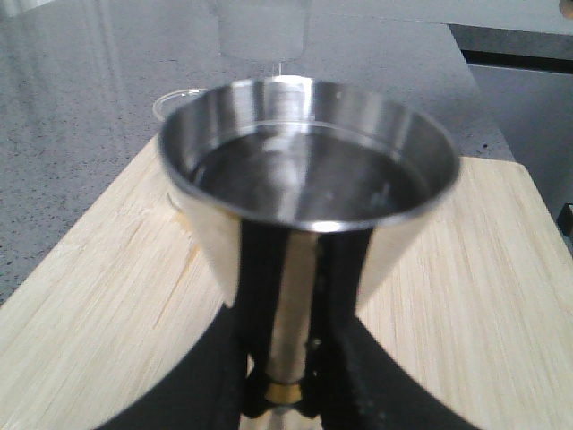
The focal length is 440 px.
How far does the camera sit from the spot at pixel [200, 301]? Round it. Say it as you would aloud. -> Twenty-one centimetres.
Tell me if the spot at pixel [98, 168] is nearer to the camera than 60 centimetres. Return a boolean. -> True
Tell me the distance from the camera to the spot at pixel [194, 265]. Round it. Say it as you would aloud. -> Twenty-three centimetres.
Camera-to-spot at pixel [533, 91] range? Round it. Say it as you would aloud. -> Seventy-nine centimetres.
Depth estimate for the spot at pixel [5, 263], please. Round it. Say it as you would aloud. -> Twenty-five centimetres.
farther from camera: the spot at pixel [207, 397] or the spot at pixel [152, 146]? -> The spot at pixel [152, 146].
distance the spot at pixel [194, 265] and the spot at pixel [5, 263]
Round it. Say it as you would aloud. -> Eleven centimetres.
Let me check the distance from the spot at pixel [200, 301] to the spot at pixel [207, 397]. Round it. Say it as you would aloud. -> Fourteen centimetres.
